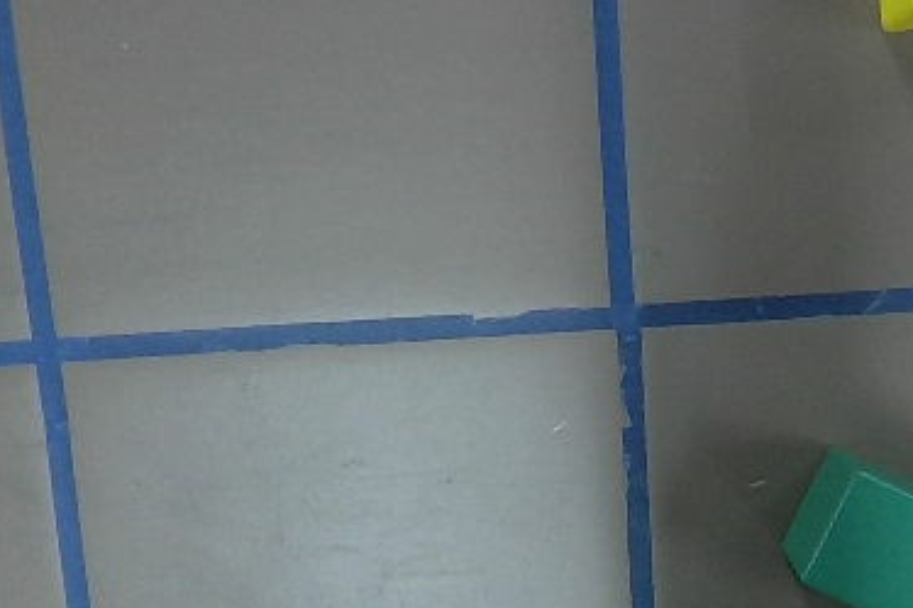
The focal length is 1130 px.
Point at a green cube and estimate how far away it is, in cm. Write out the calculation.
Location: (872, 543)
Endpoints: (842, 601), (902, 481)
Apparent size = √((902 - 842)² + (601 - 481)²) = 134 px
Physical size ≈ 5.2 cm
Depth = focal length × physical size / apparent size = 1130 × 5.2 / 134 = 43.9 cm
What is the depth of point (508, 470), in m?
0.477
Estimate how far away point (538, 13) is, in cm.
45.0
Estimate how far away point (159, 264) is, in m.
0.462
